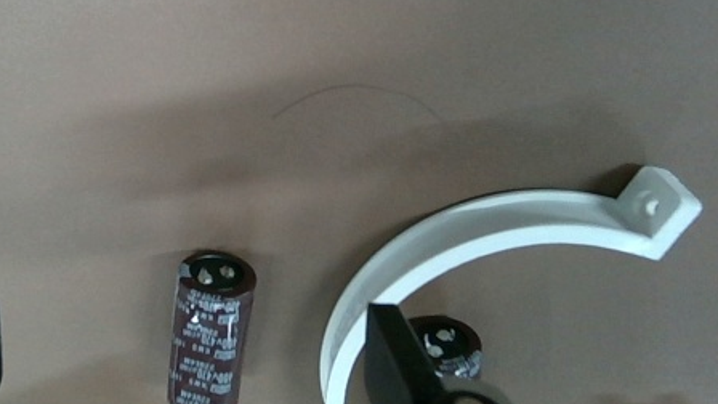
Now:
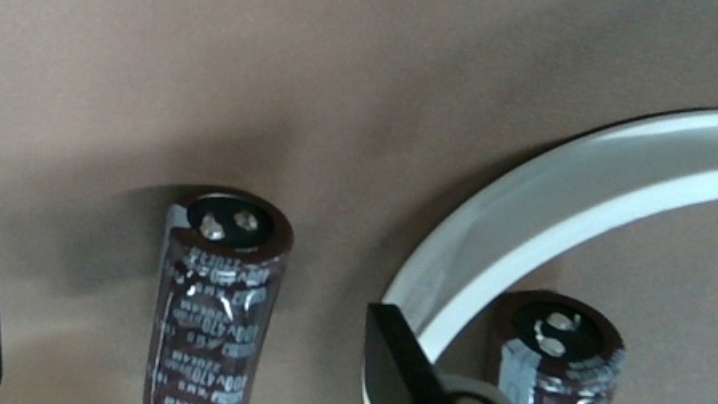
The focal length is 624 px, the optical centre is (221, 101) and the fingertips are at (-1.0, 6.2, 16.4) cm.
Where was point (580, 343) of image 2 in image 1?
[454, 348]
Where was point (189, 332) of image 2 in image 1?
[193, 344]
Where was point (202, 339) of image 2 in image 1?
[202, 348]
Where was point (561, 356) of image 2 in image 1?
[439, 357]
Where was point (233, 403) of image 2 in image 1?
[224, 392]
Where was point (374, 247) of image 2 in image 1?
[316, 287]
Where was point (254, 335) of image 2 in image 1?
[234, 345]
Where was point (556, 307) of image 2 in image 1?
[442, 325]
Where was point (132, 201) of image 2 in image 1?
[156, 262]
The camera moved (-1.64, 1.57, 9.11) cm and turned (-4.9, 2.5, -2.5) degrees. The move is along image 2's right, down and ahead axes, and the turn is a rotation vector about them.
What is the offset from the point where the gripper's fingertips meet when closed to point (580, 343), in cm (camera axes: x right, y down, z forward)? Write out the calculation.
Match in image 1: (454, 348)
Lens distortion: small
Corrected for the turn = (454, 348) rotated by (4.9, -2.5, 2.5) degrees = (408, 294)
Shift in x = 408 − 580 = -172 px
Pixels from centre = 408 − 221 = 187 px
Depth = (focal length × move right − pixels from centre × move ahead) ÷ shift = (624 × (-1.64) − 187 × 9.11) ÷ (-172) = (-1023.36 − 1703.57) ÷ (-172) = -2726.93 ÷ (-172) = 15.9 cm
Right of the camera = (x − centre x) × depth ÷ focal length = (580 − 221) × 15.9 ÷ 624 = 9.1 cm
Down from the camera = (y − centre y) × depth ÷ focal length = (343 − 101) × 15.9 ÷ 624 = 6.2 cm
From the fingertips = (right, down, depth) − fingertips = (9.1, 6.2, 15.9) − (-1.0, 6.2, 16.4) = (10.1, 0.0, -0.5) cm
If I closed now, would that point be between the fingertips? no
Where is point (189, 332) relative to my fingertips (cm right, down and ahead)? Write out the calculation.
Match in image 1: (193, 344)
Lens distortion: small
Corrected for the turn = (193, 344) rotated by (4.9, -2.5, 2.5) degrees = (158, 283)
Shift in y = 283 − 332 = -49 px
Pixels from centre = 283 − 101 = 182 px
Depth = (focal length × move down − pixels from centre × move ahead) ÷ shift = (624 × 1.57 − 182 × 9.11) ÷ (-49) = (979.68 − 1658.02) ÷ (-49) = -678.34 ÷ (-49) = 13.8 cm
Right of the camera = (x − centre x) × depth ÷ focal length = (189 − 221) × 13.8 ÷ 624 = -0.7 cm
Down from the camera = (y − centre y) × depth ÷ focal length = (332 − 101) × 13.8 ÷ 624 = 5.1 cm
From the fingertips = (right, down, depth) − fingertips = (-0.7, 5.1, 13.8) − (-1.0, 6.2, 16.4) = (0.3, -1.1, -2.6) cm
If I closed now, would that point be between the fingertips? maybe
